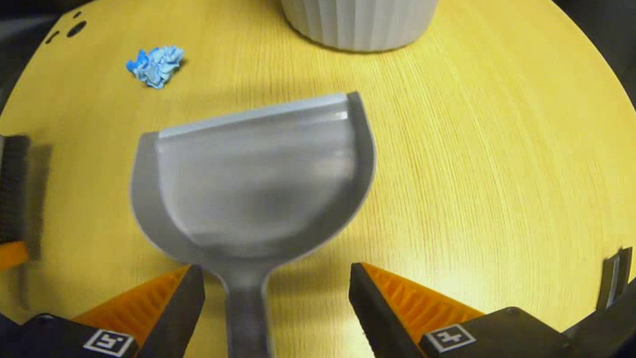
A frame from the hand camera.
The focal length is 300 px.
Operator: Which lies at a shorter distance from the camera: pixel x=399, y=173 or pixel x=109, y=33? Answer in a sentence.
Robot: Pixel x=399, y=173 is the nearer one.
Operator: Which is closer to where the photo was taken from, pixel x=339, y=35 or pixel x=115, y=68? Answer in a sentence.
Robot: Pixel x=339, y=35 is in front.
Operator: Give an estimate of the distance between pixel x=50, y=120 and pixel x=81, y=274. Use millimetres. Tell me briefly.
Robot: Estimated: 263 mm.
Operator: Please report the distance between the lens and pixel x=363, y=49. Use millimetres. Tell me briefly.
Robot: Somewhere near 262 mm.
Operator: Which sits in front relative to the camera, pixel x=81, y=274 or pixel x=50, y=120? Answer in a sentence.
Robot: The closer one is pixel x=81, y=274.
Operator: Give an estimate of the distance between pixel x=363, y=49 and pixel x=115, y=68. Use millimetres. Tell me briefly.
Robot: 323 mm
